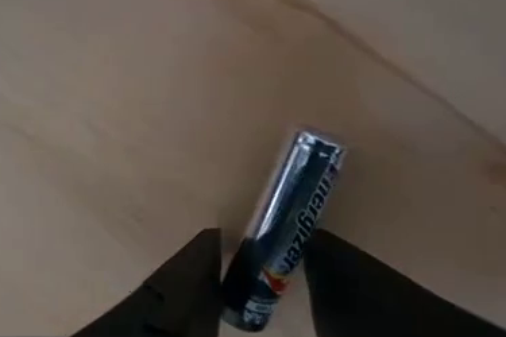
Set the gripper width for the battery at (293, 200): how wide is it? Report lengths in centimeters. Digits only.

1.2

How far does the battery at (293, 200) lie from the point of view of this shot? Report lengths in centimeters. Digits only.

9.0

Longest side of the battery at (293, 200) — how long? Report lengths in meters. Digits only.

0.046

